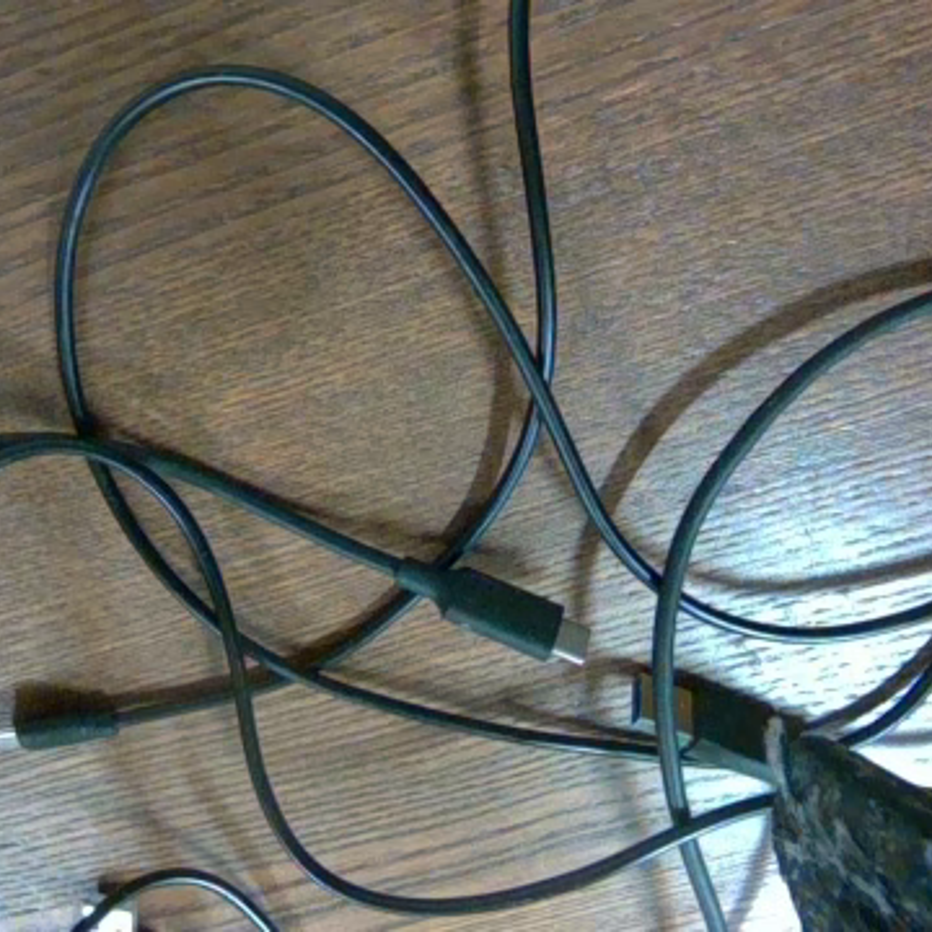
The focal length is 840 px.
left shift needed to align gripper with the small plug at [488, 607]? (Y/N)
N.
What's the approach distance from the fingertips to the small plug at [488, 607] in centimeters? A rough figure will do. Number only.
7
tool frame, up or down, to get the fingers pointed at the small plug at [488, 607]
down
